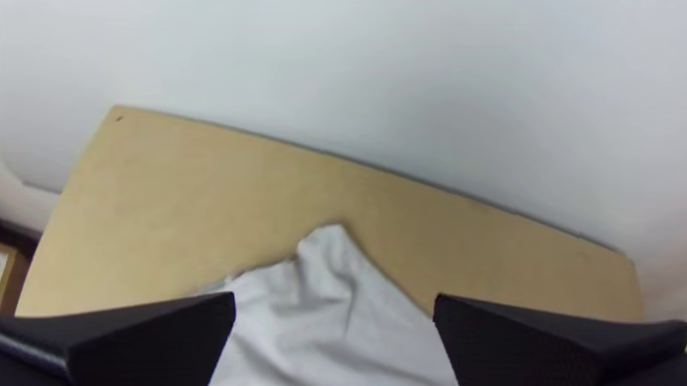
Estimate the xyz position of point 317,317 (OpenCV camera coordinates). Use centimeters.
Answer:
(-2.8, 13.4, 35.3)

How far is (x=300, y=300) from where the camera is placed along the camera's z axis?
0.359m

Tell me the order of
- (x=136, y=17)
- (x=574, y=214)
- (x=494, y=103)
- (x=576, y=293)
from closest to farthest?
(x=136, y=17) → (x=494, y=103) → (x=576, y=293) → (x=574, y=214)

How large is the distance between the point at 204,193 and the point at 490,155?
0.411 meters

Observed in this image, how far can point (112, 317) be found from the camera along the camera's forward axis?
0.054m

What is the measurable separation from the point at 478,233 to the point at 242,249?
35.6cm

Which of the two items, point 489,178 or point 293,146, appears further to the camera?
point 489,178

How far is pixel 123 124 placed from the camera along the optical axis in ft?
1.319

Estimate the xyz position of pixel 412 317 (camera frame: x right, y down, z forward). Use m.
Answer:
(0.085, 0.151, 0.394)

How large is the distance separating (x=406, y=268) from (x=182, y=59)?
38.9 centimetres

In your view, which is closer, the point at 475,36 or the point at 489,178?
the point at 475,36

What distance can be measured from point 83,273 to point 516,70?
0.549 meters

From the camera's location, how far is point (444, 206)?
518 mm

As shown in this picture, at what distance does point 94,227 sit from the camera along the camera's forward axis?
31.8 centimetres

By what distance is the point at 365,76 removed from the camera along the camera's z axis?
15.52 inches

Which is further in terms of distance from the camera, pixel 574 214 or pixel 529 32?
pixel 574 214

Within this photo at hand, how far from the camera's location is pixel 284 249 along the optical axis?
0.390 metres

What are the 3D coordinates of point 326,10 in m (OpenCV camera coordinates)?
(-0.017, -0.190, 0.321)

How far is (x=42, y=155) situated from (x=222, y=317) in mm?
746

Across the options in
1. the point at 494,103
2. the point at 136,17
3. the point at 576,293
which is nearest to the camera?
the point at 136,17

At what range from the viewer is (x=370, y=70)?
386mm

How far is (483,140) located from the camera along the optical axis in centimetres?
47.1

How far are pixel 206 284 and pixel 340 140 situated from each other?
0.882ft
